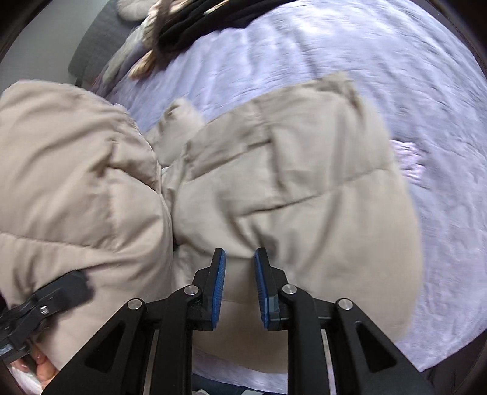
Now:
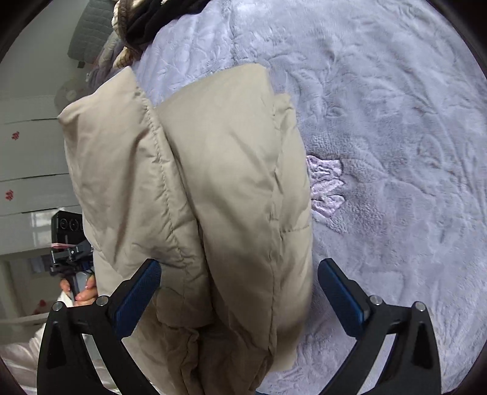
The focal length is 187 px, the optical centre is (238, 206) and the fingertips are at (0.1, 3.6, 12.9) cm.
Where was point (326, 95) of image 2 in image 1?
[394, 100]
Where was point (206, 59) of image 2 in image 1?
[275, 64]
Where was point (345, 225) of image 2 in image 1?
[430, 183]
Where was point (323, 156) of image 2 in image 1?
[403, 140]
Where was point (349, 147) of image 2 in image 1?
[418, 133]
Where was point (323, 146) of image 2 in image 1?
[402, 133]
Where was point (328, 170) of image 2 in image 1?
[408, 149]
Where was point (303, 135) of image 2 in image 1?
[386, 126]
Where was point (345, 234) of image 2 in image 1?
[431, 188]
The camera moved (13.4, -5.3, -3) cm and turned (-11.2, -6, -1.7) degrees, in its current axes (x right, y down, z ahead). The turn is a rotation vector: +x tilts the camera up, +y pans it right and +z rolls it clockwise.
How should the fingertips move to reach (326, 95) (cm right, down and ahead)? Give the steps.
Match in image 1: (394, 100)
Lens distortion: too large to triangulate
Estimated depth ≈ 11.8 cm
Right of the camera ≈ 7.0 cm
Down from the camera ≈ -8.8 cm
Offset = (right, down, depth) − fingertips = (7.0, -8.8, 11.8) − (0.1, 3.6, 12.9) = (6.9, -12.4, -1.1) cm
Between the fingers? no
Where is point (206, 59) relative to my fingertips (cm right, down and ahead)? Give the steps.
Match in image 1: (275, 64)
Lens distortion: too large to triangulate
Estimated depth ≈ 20.2 cm
Right of the camera ≈ -4.6 cm
Down from the camera ≈ -21.0 cm
Offset = (right, down, depth) − fingertips = (-4.6, -21.0, 20.2) − (0.1, 3.6, 12.9) = (-4.7, -24.6, 7.3) cm
Between the fingers? no
